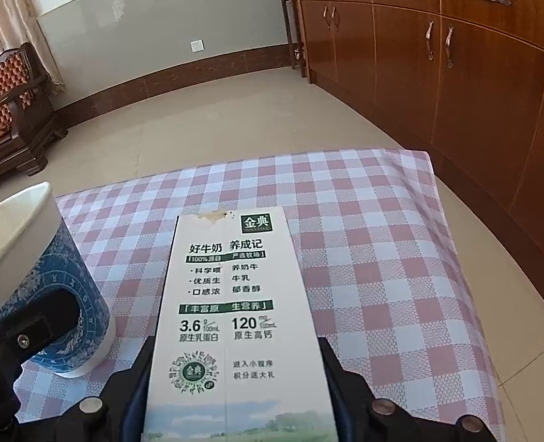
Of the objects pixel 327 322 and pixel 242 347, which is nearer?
pixel 242 347

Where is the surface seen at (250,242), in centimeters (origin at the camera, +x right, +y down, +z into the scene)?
(-0.9, 0.9, 13.0)

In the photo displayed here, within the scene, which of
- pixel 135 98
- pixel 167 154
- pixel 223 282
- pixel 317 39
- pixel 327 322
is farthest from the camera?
pixel 135 98

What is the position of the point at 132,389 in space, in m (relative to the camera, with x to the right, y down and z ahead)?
(-0.039, 0.047, 0.074)

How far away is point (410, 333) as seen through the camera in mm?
138

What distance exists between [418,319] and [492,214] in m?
0.843

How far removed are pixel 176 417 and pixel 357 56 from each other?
1466 millimetres

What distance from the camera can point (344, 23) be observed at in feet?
3.997

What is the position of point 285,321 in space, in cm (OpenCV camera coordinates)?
(0.5, 3.2, 9.9)

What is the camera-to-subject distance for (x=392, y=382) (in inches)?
4.75

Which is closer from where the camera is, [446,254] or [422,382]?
[422,382]

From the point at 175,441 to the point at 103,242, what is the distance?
19.3cm

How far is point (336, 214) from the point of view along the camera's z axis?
8.29 inches

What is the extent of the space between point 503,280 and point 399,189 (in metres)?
0.690

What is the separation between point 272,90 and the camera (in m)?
1.849

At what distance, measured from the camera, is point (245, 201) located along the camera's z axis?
0.764 feet

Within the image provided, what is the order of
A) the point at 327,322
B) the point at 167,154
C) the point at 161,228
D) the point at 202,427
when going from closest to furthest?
the point at 202,427
the point at 327,322
the point at 161,228
the point at 167,154

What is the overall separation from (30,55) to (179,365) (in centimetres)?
254.6

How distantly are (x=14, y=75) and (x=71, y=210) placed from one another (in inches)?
89.57

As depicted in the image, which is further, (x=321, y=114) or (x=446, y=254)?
(x=321, y=114)

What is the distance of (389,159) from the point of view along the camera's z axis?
0.855 ft

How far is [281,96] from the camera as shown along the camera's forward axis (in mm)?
1741

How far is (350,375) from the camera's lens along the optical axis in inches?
3.39
